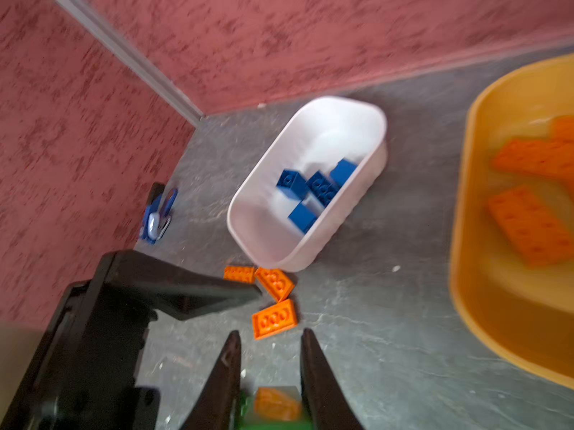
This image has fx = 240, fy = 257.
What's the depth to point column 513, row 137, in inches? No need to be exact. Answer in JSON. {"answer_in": 11}
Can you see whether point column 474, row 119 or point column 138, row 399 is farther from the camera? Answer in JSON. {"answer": "point column 474, row 119"}
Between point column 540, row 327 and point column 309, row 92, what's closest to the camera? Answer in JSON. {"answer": "point column 540, row 327"}
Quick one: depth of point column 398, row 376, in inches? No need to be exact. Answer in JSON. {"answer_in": 10}
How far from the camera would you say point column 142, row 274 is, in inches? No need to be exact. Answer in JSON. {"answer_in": 5}
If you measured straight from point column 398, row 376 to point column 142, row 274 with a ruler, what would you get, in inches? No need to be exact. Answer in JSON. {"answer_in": 10}
